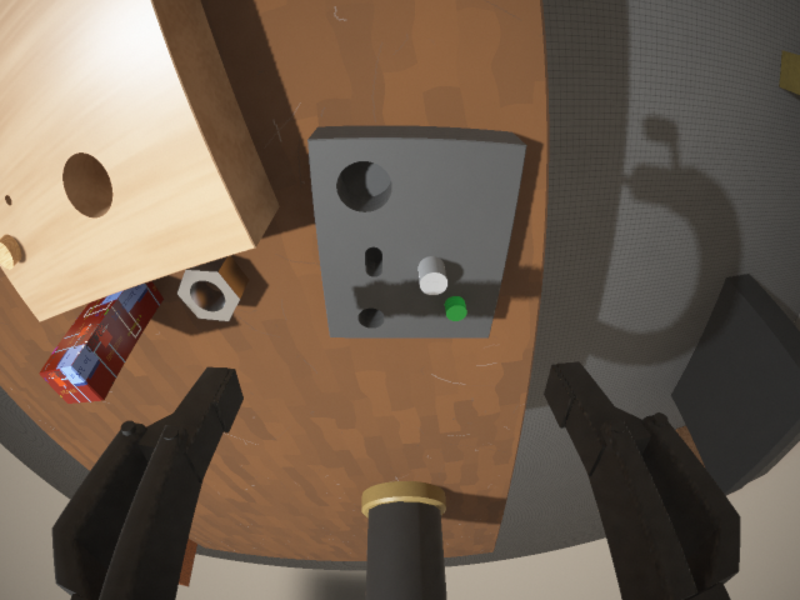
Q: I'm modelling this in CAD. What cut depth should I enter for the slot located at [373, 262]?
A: 12 mm
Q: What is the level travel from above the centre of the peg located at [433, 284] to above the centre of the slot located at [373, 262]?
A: 25 mm
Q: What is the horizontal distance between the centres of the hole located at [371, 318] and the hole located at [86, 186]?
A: 145 mm
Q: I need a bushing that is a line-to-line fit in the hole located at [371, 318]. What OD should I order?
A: 13 mm
